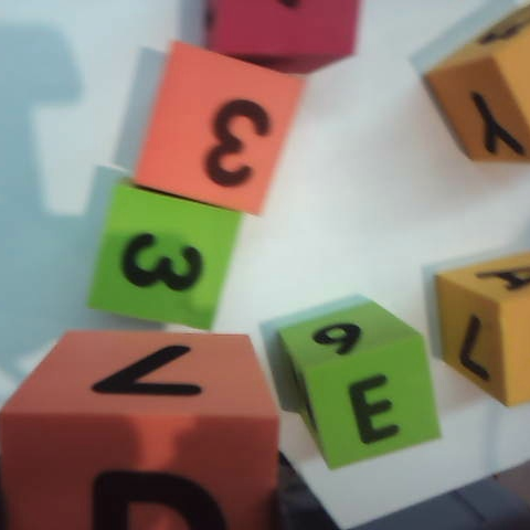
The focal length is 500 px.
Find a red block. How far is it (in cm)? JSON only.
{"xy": [286, 35], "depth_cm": 17.5}
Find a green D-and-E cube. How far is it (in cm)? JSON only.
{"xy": [360, 361], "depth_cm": 20.7}
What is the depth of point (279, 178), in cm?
23.6
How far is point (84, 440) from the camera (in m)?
0.087
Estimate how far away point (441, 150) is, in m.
0.239
